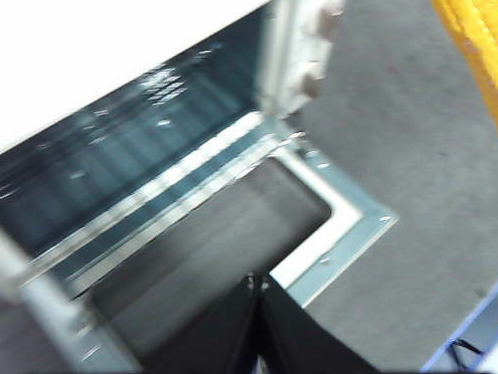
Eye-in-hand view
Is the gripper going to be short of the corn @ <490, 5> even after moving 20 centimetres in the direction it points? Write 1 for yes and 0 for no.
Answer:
0
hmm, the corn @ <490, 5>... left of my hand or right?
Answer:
Right.
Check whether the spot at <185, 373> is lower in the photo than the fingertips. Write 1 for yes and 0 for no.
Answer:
1.
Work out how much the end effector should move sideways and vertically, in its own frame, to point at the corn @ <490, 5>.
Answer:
Right: 10.1 centimetres, up: 7.9 centimetres.
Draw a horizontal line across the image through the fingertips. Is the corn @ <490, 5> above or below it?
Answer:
Above.
